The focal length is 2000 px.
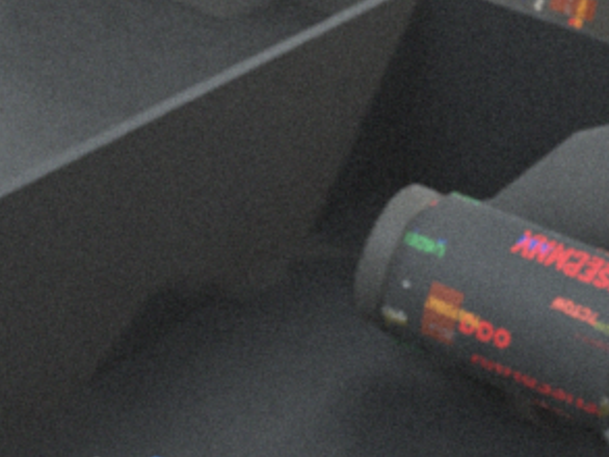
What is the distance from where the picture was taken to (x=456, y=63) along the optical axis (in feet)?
3.356

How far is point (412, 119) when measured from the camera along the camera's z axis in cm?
104.7

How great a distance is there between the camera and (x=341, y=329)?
3.026 feet

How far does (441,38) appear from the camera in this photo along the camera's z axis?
1022mm
